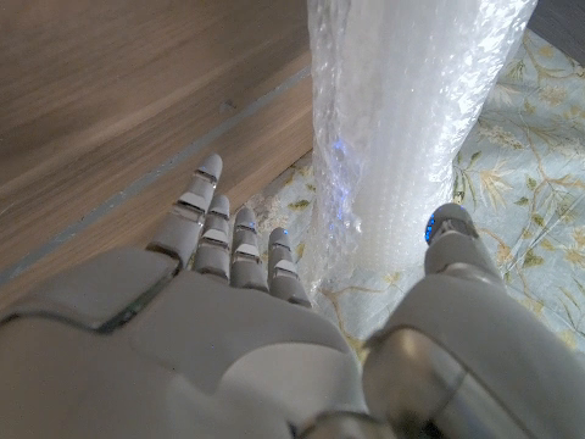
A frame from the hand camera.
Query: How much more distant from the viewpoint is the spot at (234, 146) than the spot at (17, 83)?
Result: The distance from the camera to the spot at (234, 146) exceeds that to the spot at (17, 83) by 24.2cm.
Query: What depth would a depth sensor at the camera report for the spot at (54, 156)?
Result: In this image, the depth of the spot at (54, 156) is roughly 20.3cm.
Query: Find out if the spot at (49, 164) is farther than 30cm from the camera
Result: no
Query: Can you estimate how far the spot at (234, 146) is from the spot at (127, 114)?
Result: In the real scene, the spot at (127, 114) and the spot at (234, 146) are separated by 18.1cm, point to point.
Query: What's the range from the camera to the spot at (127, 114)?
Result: The distance between the lens and the spot at (127, 114) is 22.6cm.
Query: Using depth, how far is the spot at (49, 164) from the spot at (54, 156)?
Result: The distance of the spot at (49, 164) from the spot at (54, 156) is about 0.7cm.
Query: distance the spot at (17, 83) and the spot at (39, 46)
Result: The spot at (17, 83) and the spot at (39, 46) are 2.5cm apart.
